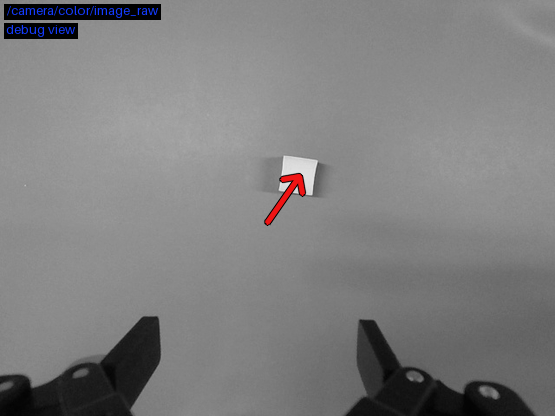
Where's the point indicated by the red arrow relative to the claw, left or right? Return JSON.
{"estimate": "right"}

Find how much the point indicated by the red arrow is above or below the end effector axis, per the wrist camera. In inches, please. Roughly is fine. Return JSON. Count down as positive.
{"down_in": -3}

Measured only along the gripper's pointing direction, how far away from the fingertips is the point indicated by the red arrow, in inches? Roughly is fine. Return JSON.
{"estimate_in": 17}

